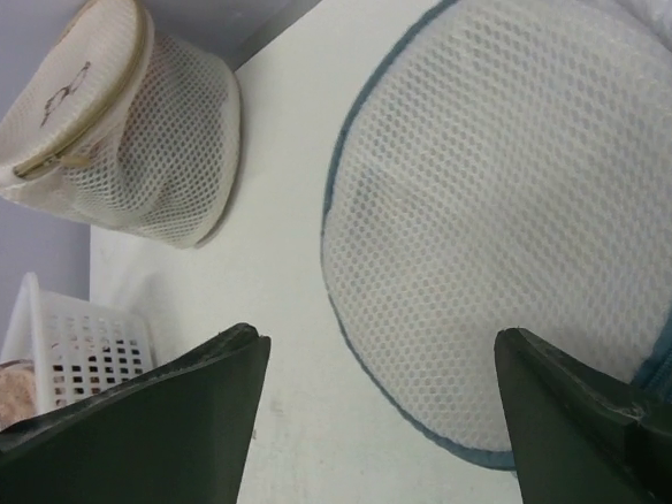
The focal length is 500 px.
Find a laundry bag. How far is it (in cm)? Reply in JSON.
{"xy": [109, 151], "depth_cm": 32.3}
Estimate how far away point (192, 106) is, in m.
0.358
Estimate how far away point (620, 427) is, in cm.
7.3
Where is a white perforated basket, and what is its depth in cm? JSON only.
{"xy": [82, 338], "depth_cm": 43.1}
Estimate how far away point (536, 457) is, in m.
0.111
